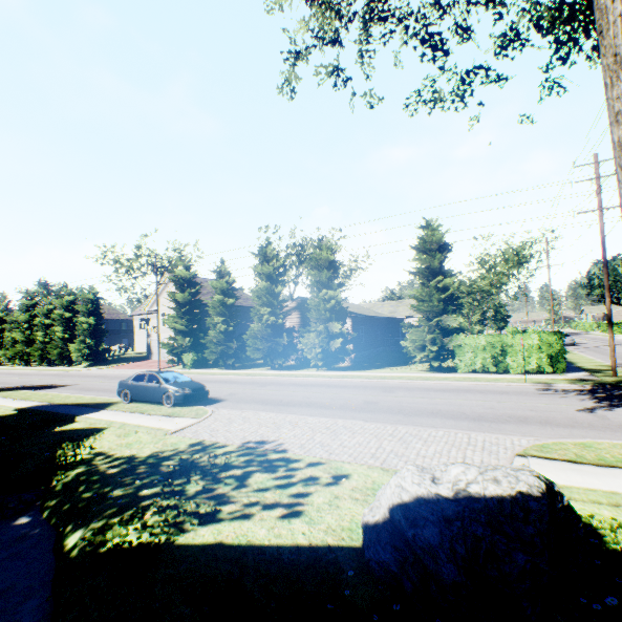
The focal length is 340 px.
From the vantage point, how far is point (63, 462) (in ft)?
29.9

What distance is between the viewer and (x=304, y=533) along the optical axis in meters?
5.38

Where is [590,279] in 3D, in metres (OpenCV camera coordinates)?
(52.01, -5.74, 62.46)

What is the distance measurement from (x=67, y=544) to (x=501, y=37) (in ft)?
43.3

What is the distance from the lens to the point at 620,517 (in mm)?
5367

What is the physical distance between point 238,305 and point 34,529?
1626 inches

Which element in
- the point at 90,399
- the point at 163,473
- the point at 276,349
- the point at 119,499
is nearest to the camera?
the point at 119,499

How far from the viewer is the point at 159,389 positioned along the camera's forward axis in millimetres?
15720

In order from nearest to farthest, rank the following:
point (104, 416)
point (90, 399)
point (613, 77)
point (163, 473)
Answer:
1. point (613, 77)
2. point (163, 473)
3. point (104, 416)
4. point (90, 399)

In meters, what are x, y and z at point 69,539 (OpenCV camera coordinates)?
(-4.48, 4.26, 6.16)

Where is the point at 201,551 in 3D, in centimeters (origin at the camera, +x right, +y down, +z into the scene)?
(-167, 369, 506)

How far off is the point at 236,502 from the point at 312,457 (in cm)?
260

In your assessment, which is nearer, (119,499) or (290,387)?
(119,499)

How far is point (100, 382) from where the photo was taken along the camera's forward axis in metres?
27.2

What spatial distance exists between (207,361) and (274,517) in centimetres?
3056

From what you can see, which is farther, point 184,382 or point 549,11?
point 184,382

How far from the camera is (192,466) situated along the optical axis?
27.8 ft

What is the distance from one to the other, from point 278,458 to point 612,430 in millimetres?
9580

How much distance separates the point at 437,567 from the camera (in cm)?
379

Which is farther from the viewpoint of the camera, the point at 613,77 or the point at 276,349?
the point at 276,349

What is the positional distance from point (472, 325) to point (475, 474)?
34760mm

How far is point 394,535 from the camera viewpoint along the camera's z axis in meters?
4.50

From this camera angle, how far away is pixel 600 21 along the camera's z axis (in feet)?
15.9
